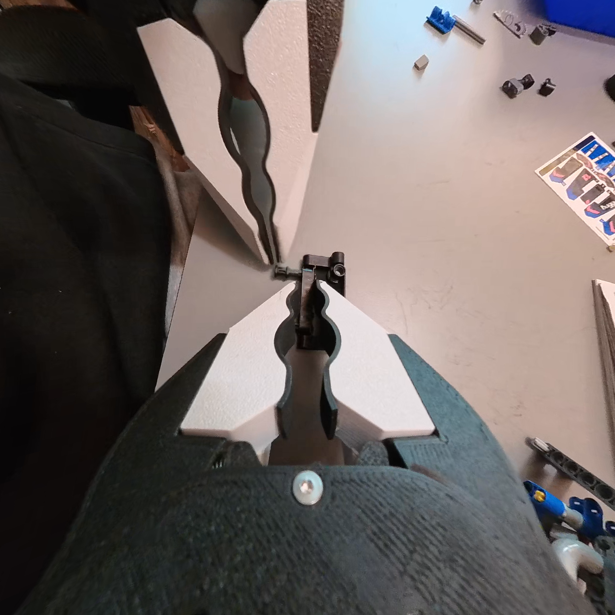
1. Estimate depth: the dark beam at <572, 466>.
127 mm
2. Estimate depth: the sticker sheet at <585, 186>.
206 mm
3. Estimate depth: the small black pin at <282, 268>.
155 mm
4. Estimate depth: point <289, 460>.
130 mm
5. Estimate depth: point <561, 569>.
43 mm
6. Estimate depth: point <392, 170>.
189 mm
